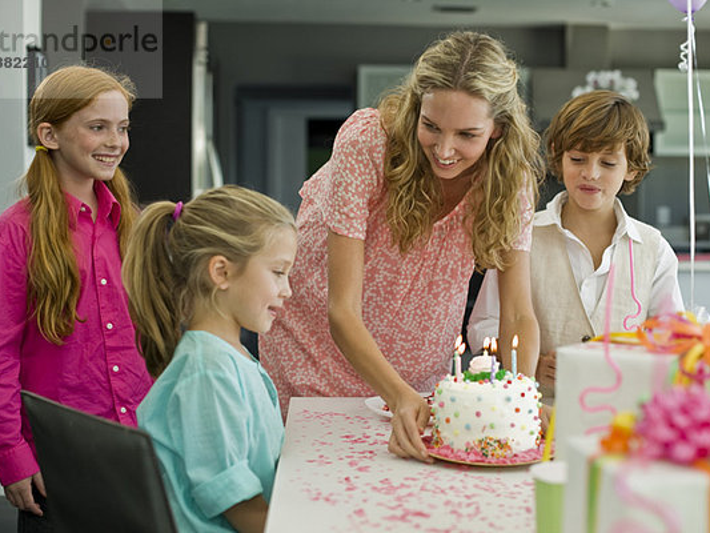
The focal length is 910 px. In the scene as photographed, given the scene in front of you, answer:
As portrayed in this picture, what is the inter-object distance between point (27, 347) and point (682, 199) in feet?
21.6

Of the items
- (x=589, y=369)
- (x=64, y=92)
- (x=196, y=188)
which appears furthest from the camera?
(x=196, y=188)

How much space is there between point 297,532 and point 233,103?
6.80 m

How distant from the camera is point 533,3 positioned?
653 centimetres

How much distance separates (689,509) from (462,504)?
19.8 inches

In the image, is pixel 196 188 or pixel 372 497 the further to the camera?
pixel 196 188

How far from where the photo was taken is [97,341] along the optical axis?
1.84m

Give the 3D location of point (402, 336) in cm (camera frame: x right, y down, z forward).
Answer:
(9, 14, 178)

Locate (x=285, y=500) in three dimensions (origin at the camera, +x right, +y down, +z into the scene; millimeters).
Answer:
(-83, 279, 1082)

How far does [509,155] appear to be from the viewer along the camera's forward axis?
161 cm

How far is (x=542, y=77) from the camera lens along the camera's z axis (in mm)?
6815

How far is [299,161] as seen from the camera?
8.78 meters

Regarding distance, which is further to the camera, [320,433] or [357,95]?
[357,95]

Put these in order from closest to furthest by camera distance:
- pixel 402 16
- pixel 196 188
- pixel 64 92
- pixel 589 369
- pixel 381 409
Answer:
pixel 589 369 → pixel 381 409 → pixel 64 92 → pixel 196 188 → pixel 402 16

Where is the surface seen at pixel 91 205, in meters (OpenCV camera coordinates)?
(-0.55, -0.13, 1.91)

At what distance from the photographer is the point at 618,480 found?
23.5 inches

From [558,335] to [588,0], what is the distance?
206 inches

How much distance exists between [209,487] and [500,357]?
3.09 ft

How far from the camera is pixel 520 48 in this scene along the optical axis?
743 cm

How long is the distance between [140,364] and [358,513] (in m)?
0.98

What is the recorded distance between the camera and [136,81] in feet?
13.8

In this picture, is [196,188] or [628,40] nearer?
[196,188]

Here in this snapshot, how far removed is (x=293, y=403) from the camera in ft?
5.69
